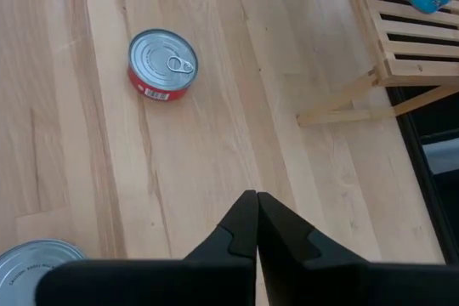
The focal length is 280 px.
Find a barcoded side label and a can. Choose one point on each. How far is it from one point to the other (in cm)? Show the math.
Barcoded side label: pixel (151, 93), depth ≈ 33.9 cm
Can: pixel (162, 67), depth ≈ 33.9 cm
Offset across the image ≈ 3.5 cm
Depth offset = 33.9 − 33.9 = 0.0 cm
Straight-line distance = √(offset across the image² + depth offset²) = √(3.5² + 0.0²) = 3.5 cm
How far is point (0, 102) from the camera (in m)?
0.285
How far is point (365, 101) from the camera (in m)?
0.529
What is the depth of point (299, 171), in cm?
42.3
